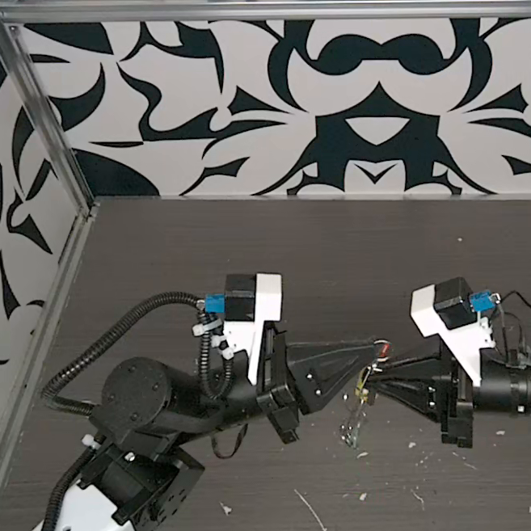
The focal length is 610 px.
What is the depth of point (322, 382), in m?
0.561
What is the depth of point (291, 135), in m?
1.155
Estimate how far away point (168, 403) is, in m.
0.476
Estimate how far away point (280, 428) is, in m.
0.519
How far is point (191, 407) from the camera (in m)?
0.512
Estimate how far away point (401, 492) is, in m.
0.866
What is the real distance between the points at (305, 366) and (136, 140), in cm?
80.2
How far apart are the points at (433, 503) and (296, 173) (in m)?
0.675
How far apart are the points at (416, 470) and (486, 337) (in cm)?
43.9
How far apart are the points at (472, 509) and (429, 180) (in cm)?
63.4
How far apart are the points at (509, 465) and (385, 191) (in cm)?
60.0
